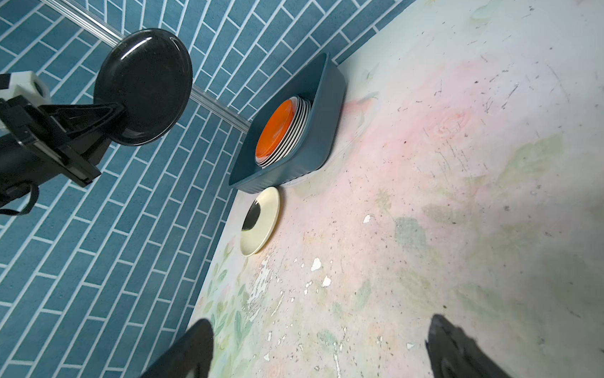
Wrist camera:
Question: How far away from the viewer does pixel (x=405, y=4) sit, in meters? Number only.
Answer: 0.474

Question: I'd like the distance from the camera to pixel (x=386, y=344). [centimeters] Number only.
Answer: 22.2

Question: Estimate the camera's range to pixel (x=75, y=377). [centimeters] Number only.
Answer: 56.5

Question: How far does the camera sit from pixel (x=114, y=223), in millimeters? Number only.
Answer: 661

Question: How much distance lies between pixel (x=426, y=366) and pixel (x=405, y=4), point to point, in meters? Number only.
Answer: 0.570

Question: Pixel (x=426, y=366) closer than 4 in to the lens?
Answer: nope

